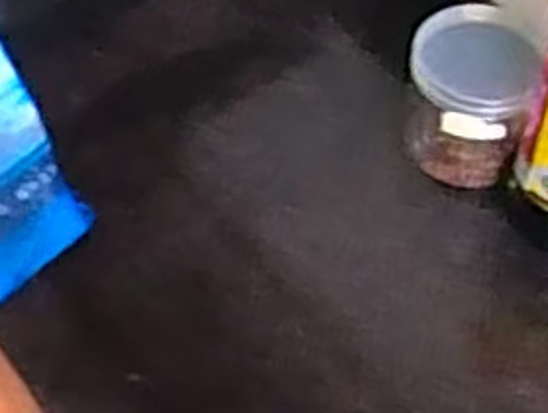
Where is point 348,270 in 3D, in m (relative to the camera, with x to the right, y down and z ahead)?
(0.045, 0.039, 0.704)

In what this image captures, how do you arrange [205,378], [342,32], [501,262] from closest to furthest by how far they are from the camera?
[205,378]
[501,262]
[342,32]

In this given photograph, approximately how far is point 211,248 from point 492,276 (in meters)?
0.172

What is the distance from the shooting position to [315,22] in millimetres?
814

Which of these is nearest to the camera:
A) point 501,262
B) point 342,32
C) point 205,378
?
point 205,378

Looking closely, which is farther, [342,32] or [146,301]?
[342,32]

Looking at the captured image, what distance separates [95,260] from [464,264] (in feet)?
0.738

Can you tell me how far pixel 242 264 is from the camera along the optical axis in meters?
0.701

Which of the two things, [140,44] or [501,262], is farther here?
[140,44]

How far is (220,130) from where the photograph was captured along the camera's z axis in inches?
30.14

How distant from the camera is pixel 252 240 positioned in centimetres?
71.2

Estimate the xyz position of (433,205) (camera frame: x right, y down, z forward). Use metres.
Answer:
(0.101, -0.001, 0.732)

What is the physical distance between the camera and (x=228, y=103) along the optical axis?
30.82 inches

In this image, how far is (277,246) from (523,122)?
0.544ft

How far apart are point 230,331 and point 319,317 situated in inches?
2.12

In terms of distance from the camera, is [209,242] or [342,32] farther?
[342,32]

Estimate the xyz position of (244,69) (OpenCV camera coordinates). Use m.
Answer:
(-0.021, -0.096, 0.805)

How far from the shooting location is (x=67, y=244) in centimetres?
69.8

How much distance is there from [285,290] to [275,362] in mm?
53

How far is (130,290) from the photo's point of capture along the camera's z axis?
0.681 m

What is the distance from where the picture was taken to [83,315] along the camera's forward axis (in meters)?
0.663

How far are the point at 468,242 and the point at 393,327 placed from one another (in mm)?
80

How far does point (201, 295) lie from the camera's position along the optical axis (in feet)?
2.241
